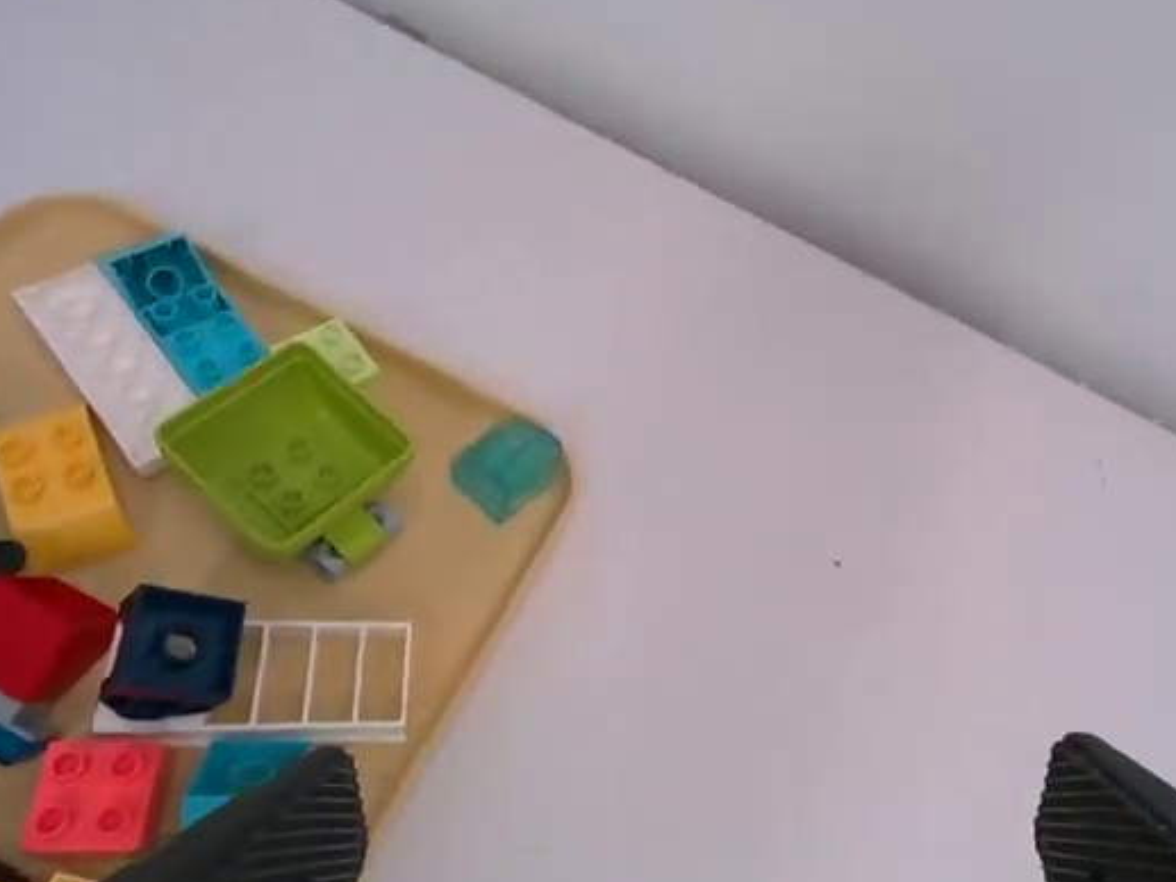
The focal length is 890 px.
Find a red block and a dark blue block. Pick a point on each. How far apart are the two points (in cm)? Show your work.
Red block: at (96, 796), depth ≈ 27.0 cm
Dark blue block: at (171, 651), depth ≈ 27.1 cm
Difference in the image plane ≈ 5.0 cm
Depth difference = 27.1 − 27.0 = 0.1 cm
Total distance = √(difference in the image plane² + depth difference²) = √(5.0² + 0.1²) = 5.0 cm
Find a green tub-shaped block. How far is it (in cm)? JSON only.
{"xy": [285, 453], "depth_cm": 33.6}
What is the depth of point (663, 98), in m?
0.50
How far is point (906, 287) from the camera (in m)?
0.53
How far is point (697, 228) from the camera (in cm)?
48.8
